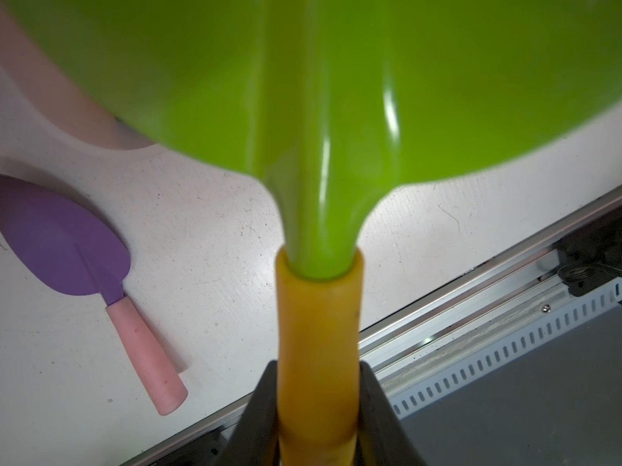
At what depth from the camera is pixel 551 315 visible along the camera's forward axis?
291 mm

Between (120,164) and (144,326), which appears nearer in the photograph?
(120,164)

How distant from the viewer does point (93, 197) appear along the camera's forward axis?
204mm

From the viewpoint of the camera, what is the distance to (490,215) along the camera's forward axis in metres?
0.246

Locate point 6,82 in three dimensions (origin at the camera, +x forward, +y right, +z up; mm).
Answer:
(175, -202, 94)

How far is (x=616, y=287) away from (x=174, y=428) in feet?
1.689

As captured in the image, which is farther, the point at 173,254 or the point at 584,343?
the point at 584,343

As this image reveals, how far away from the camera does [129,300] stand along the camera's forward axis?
0.229 m

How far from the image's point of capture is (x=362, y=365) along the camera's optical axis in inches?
3.58

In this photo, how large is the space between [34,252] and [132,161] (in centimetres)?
9.9

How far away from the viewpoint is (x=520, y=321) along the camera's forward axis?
29.0 centimetres

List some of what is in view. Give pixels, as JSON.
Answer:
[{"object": "shovel", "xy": [344, 101]}]

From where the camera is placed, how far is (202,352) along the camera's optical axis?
0.260 m

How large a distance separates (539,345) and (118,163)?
0.461m

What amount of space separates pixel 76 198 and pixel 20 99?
0.067 m

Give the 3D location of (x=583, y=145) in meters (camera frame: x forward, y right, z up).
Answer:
(0.233, 0.250, 0.076)

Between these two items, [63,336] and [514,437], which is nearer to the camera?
[63,336]

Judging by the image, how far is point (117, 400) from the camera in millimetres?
268
